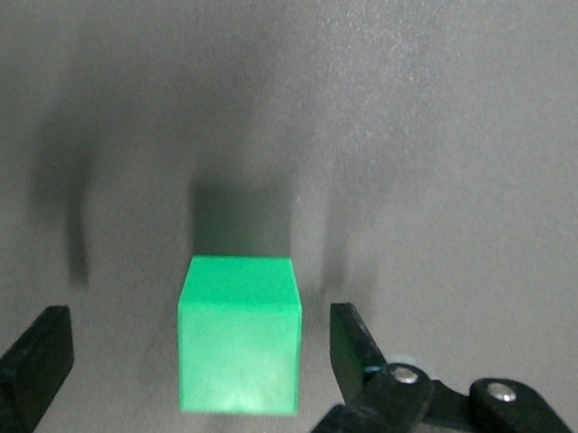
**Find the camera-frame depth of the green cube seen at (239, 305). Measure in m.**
The camera is separated from the green cube seen at (239, 305) by 0.126 m.

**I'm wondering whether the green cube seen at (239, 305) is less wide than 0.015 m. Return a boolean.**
False

